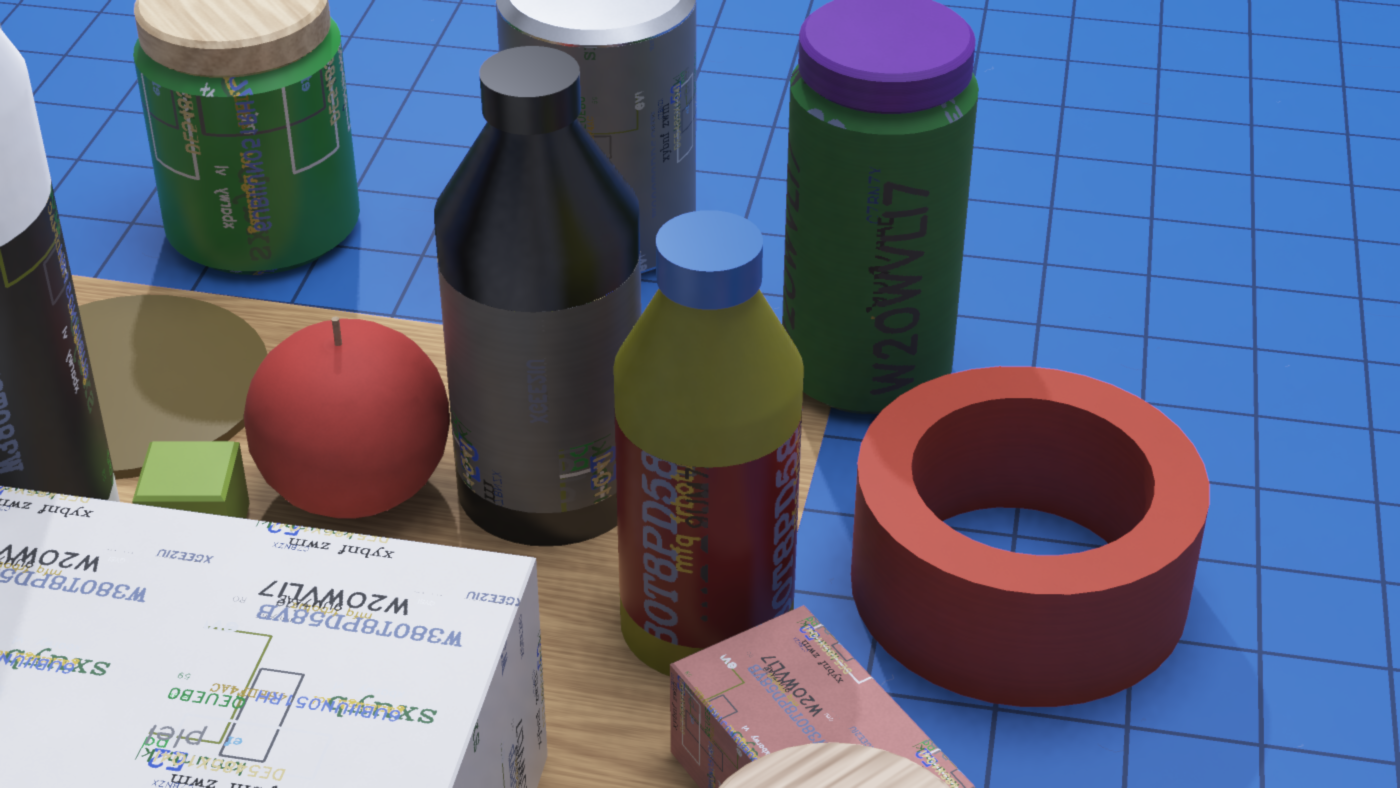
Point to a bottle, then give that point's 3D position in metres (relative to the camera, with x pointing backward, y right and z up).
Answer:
[706,447], at (-0.627, 0.002, -0.015)

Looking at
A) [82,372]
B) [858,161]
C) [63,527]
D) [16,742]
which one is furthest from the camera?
[858,161]

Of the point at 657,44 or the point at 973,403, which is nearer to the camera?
the point at 973,403

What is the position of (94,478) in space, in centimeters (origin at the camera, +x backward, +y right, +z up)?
(-68.0, -18.7, -2.6)

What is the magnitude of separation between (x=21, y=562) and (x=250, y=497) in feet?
0.493

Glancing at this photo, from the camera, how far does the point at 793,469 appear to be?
2.145 feet

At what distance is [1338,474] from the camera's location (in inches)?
30.17

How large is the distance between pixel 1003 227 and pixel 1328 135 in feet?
0.531

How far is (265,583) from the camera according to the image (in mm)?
602

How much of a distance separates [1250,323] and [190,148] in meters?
0.403

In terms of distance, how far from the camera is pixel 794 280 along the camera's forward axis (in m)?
0.768

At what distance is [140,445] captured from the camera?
77.0cm

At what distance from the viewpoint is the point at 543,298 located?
0.672 meters

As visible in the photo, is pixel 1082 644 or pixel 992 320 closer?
pixel 1082 644

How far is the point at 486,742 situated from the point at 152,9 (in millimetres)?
359

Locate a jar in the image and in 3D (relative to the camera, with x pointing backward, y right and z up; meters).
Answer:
(877, 197), at (-0.726, 0.058, 0.065)

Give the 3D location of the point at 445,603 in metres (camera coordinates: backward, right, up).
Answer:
(-0.596, -0.069, -0.057)

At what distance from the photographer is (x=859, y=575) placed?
0.704 meters

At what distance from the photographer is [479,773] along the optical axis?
575 mm
